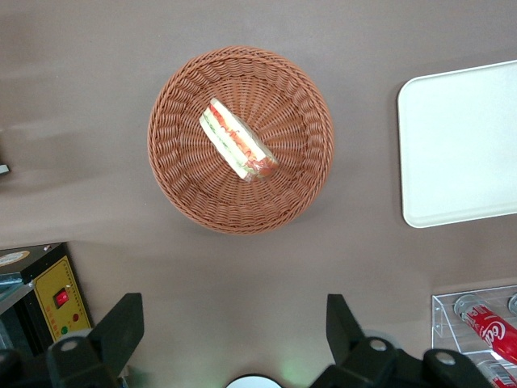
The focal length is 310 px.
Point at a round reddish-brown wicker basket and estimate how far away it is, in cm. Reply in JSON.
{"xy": [182, 174], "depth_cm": 54.4}
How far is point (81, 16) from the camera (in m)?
0.492
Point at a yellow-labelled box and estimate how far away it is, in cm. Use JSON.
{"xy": [59, 301], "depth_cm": 56.3}
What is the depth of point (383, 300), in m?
0.628
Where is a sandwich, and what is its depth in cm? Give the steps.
Location: (237, 141)
Edge pixels: (220, 154), (249, 129)
Apparent size = √((249 − 220)² + (154 − 129)²) = 38 px
True size ≈ 5.6 cm
Distance from the camera = focal length × true size ÷ apparent size = 310 × 5.6 ÷ 38 = 45.7 cm
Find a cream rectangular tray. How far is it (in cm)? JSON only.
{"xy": [460, 145], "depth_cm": 54.2}
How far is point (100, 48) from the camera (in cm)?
50.5
